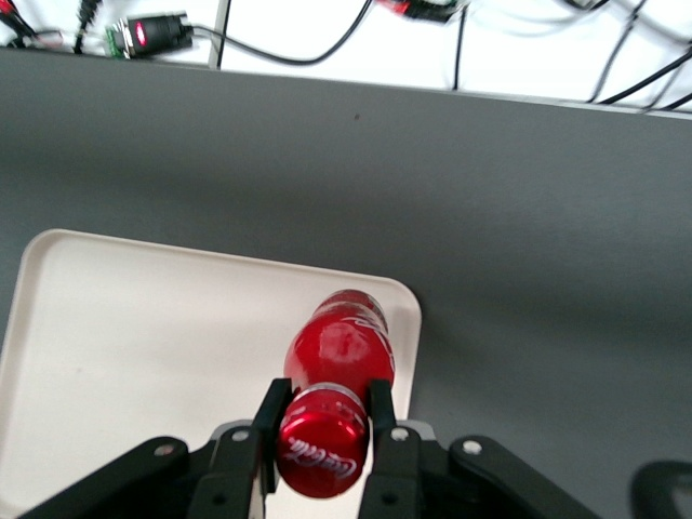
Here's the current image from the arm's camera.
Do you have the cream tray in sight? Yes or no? Yes
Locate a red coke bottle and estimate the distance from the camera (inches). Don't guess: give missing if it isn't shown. column 341, row 344, 6.7 inches
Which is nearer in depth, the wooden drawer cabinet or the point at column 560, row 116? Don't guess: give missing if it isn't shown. missing
